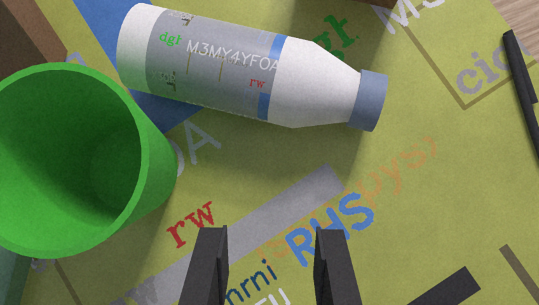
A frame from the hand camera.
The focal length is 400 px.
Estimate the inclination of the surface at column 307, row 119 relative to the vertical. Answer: 22 deg
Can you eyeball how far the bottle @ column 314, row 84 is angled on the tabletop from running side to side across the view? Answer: 14 deg
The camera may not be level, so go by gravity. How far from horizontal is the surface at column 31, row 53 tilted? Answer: 65 deg
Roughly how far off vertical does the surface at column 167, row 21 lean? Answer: 63 deg
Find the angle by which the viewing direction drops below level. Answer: 84 deg
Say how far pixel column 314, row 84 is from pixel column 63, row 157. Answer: 0.13 m
